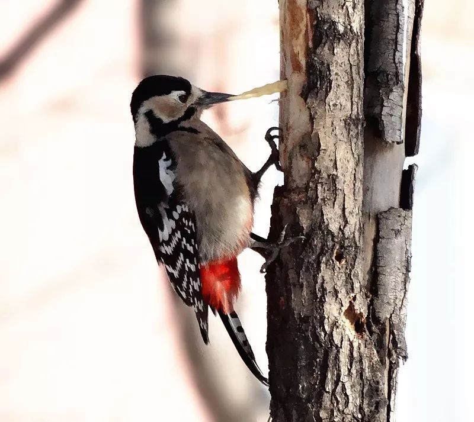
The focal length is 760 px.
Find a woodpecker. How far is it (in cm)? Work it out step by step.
Location: (194, 200)
Endpoints: (161, 75), (263, 383)
Apparent size = sqrt((263 - 161)^2 + (383 - 75)^2) = 324 px
Real size ≈ 20.8 cm
Depth = focal length * real size / apparent size = 760 * 20.8 / 324 = 48.8 cm
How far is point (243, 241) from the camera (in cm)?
48.4
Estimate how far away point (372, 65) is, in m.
0.429
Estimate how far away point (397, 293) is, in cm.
43.2
